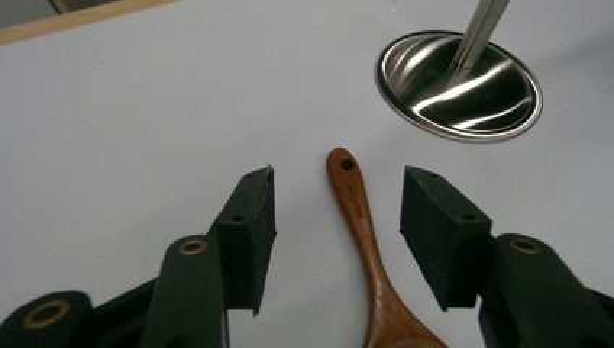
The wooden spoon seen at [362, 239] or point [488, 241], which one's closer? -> point [488, 241]
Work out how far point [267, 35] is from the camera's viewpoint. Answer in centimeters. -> 32.4 centimeters
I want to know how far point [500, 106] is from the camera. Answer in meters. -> 0.264 meters
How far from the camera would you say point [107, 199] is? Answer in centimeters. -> 21.8 centimeters
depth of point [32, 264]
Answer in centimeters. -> 19.3 centimeters
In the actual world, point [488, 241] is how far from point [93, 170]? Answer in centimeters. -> 25.7 centimeters
